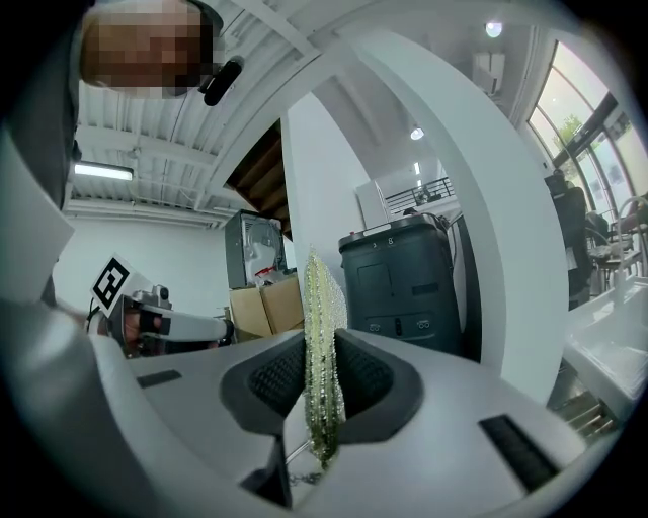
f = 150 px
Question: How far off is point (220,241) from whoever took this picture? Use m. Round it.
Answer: 2.88

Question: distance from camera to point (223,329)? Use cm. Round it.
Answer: 14

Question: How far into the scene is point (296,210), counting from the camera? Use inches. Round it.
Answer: 38

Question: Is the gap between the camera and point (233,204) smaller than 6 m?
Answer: yes

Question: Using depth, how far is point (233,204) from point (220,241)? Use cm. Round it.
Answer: 84

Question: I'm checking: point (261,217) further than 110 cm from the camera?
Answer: yes

